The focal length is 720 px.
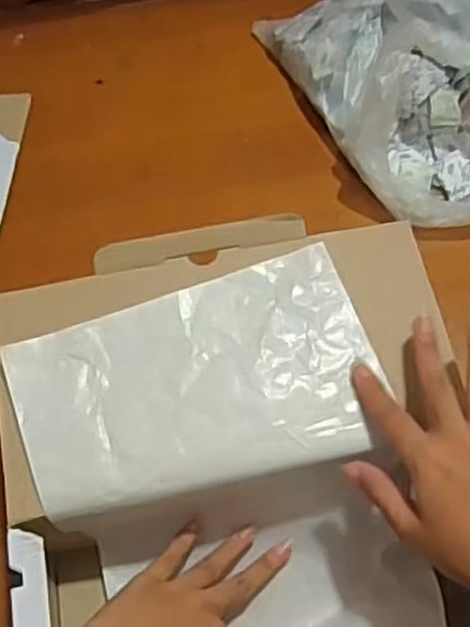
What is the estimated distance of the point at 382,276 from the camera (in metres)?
0.455

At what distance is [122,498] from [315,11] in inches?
18.80

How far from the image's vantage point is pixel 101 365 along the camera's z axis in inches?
17.14

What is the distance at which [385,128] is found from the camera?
598mm

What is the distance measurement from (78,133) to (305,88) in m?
0.211

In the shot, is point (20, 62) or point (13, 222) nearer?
point (13, 222)

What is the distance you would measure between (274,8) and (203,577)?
56.0cm

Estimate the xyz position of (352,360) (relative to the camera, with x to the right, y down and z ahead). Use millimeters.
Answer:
(71, 29, 431)

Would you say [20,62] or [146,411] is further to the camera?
[20,62]

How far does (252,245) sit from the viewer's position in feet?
1.525

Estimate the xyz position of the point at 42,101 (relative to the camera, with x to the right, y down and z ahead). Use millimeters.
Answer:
(-180, -199, 680)

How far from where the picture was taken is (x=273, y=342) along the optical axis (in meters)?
0.439

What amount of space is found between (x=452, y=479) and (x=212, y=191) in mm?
369

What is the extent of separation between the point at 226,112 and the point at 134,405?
13.84 inches

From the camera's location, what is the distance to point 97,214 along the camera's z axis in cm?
63.3

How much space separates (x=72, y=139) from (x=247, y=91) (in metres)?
0.170

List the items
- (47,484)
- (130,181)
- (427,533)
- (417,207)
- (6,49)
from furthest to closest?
(6,49), (130,181), (417,207), (47,484), (427,533)

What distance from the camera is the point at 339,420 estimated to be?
1.381ft

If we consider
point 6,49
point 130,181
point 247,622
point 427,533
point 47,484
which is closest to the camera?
point 427,533

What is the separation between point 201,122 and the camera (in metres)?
0.673

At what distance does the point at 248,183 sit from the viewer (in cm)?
64.5

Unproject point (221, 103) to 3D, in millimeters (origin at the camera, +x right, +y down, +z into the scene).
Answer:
(-13, -197, 681)

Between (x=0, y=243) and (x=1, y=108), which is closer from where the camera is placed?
(x=0, y=243)
